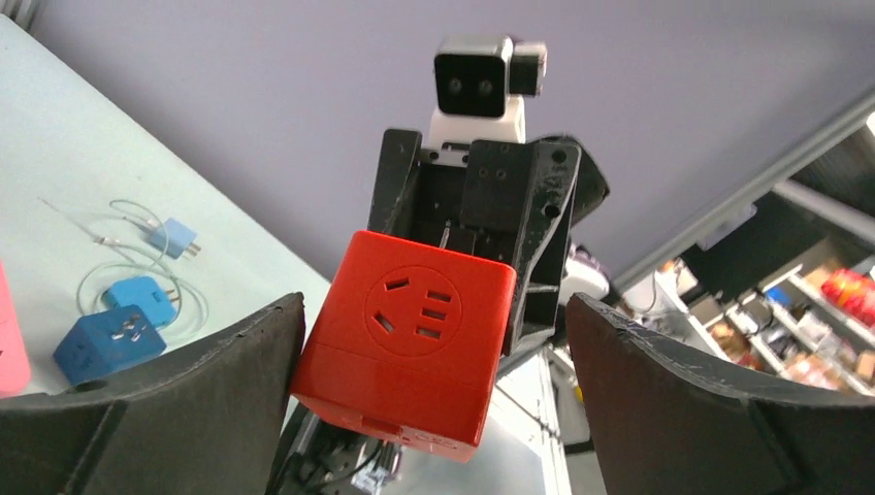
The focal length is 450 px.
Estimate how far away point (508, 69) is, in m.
0.249
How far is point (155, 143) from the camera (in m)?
0.733
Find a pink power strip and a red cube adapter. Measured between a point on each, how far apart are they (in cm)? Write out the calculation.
Pink power strip: pixel (13, 355), depth ≈ 37.8 cm
Red cube adapter: pixel (393, 381), depth ≈ 13.0 cm
Offset across the image ≈ 35.7 cm
Depth offset = 37.8 - 13.0 = 24.8 cm
Total distance = sqrt(offset across the image^2 + depth offset^2) = sqrt(35.7^2 + 24.8^2) = 43.5 cm
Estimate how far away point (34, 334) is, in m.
0.429
